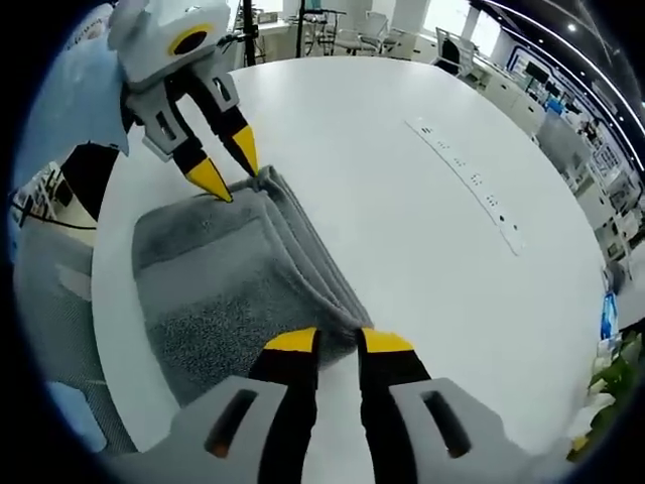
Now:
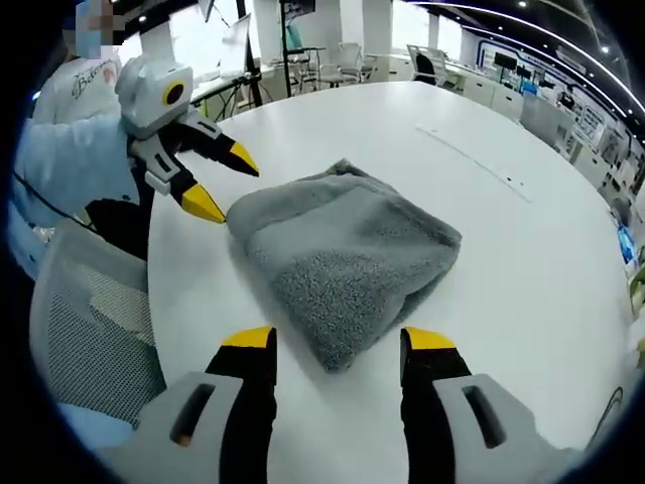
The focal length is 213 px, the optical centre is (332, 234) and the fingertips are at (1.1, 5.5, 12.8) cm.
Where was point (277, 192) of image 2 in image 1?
[170, 215]
